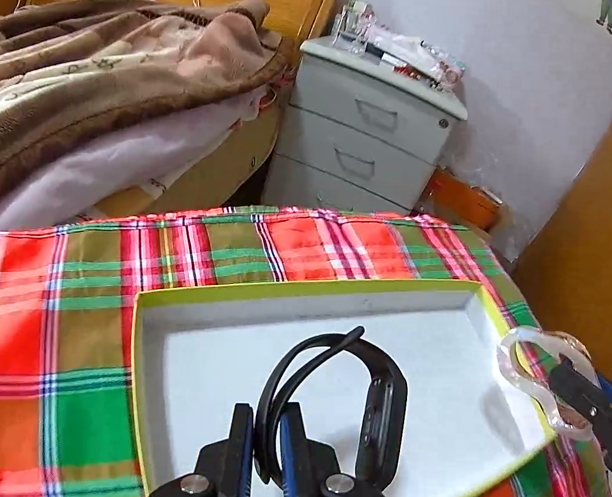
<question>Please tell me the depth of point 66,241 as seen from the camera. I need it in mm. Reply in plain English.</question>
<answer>The camera is separated from point 66,241 by 221mm.</answer>
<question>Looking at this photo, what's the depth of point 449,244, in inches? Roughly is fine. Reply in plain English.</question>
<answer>The depth of point 449,244 is 15in.</answer>
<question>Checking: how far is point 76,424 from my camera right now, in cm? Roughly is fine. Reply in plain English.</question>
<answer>From the lens, point 76,424 is about 14cm away.</answer>
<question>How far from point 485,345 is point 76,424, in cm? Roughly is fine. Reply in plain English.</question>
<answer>Measured in 3D, the distance from point 76,424 to point 485,345 is 31cm.</answer>
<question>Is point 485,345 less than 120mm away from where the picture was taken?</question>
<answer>no</answer>
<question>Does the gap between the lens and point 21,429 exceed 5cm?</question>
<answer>yes</answer>
